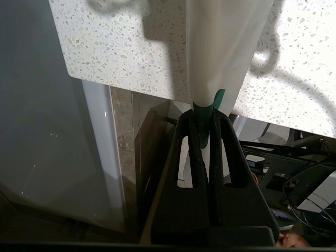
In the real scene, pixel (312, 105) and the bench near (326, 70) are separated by 0.042 meters, point to point.
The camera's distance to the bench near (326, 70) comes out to 0.207 meters.
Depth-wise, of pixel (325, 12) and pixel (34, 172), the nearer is pixel (325, 12).
